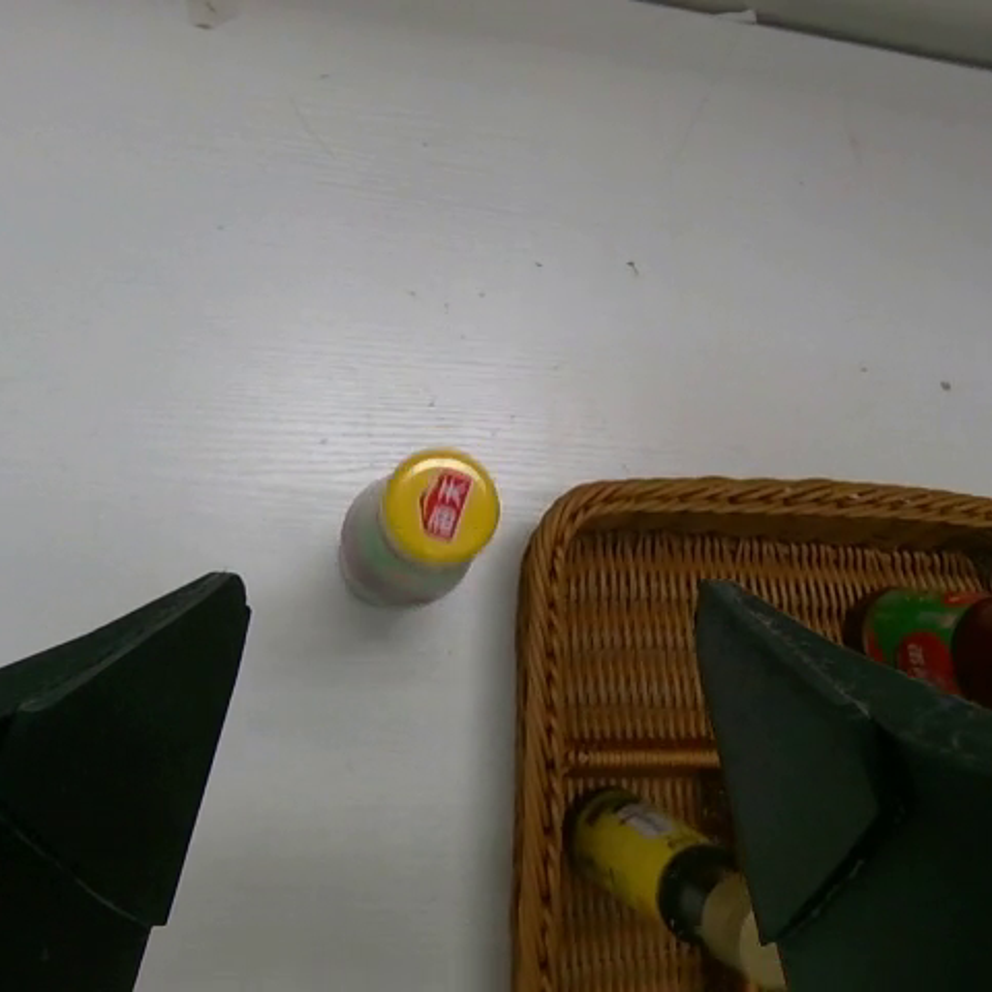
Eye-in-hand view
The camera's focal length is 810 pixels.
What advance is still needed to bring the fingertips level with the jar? ~54 mm
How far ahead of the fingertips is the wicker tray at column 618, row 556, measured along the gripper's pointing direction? ~165 mm
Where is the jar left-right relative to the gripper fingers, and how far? left by 17 mm
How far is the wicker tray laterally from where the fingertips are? right by 69 mm
